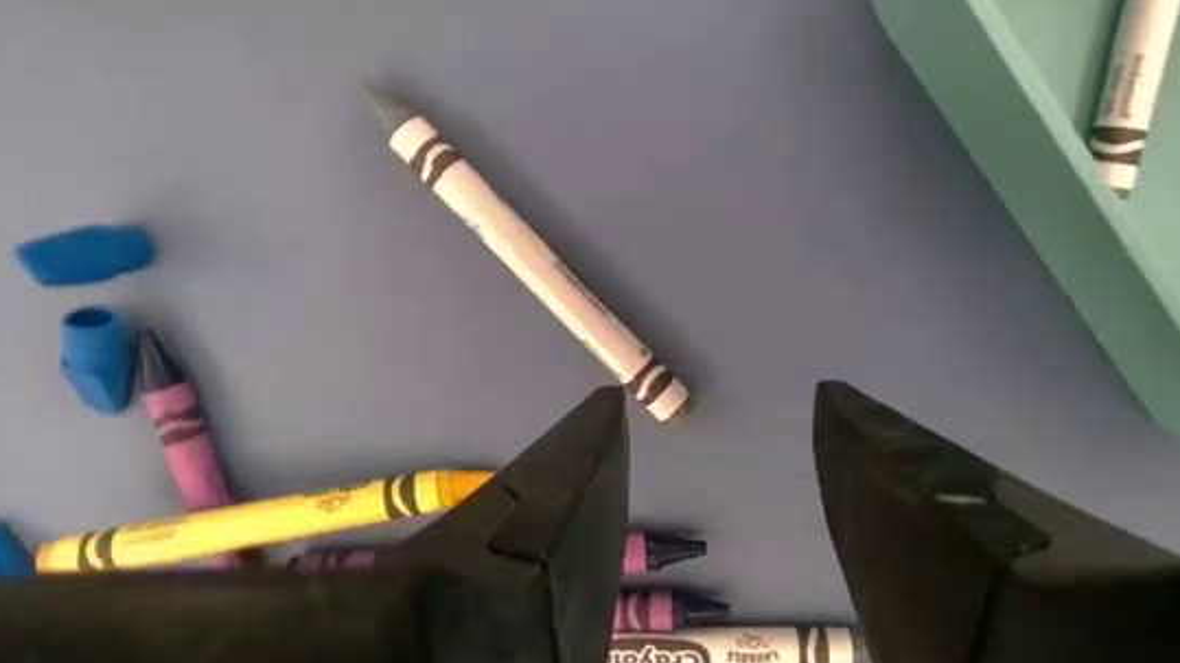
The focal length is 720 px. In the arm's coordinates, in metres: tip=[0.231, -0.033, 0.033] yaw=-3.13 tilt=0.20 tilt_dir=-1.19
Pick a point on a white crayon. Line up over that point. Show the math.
White crayon: at (528, 250)
Spot straight below the gripper: (718, 357)
Offset right in the picture ≈ -0.038 m
Offset up in the picture ≈ 0.023 m
Picture right, in the arm's axes = (cos(yaw), sin(yaw)) = (cos(-3.13), sin(-3.13)) = (-1.000, -0.012)
Picture up, in the arm's axes = (-sin(yaw), cos(yaw)) = (0.012, -1.000)
Move = offset right * picture right + offset up * picture up = -0.038 * (-1.000, -0.012) + 0.023 * (0.012, -1.000) = (0.038, -0.023) m
New position = tip + move = (0.231, -0.033) + (0.038, -0.023) = (0.269, -0.056) m
Length of the move = sqrt(0.038^2 + (-0.023)^2) = 0.044 m
Lined up before moving (within 0.02 m)? 0.044 >= 0.02, so no
